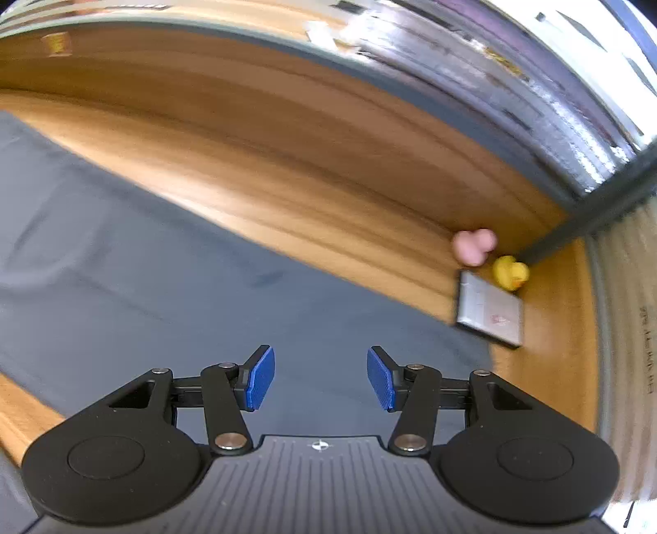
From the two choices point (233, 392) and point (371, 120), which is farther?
point (371, 120)

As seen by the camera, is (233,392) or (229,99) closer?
(233,392)

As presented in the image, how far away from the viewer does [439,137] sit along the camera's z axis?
241 millimetres

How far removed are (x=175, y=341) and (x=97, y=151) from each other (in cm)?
25.3

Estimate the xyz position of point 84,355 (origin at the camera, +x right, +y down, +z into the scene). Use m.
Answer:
(-0.186, 0.059, 0.183)

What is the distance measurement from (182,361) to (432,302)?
0.789ft

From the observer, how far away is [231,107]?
27.0cm

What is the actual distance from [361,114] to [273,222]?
5.18 inches

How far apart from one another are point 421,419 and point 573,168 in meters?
0.316

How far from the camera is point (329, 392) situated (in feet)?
0.767

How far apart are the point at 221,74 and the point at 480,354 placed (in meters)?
0.388

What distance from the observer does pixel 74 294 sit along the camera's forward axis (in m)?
0.198

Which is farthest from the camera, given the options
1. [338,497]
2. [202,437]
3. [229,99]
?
[229,99]

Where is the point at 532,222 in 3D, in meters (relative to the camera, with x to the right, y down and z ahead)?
(0.238, -0.066, 0.283)

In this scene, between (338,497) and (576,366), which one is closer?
(338,497)

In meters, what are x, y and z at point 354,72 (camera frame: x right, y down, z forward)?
(0.027, -0.173, 0.213)

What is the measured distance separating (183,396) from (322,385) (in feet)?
0.552

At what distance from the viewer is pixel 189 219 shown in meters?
0.255

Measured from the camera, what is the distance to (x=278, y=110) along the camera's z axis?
0.865ft

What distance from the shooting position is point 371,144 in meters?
0.272

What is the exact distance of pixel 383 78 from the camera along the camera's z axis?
0.699 ft

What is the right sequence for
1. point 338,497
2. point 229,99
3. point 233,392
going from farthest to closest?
point 229,99 > point 233,392 > point 338,497

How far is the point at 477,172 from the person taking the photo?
0.846 feet
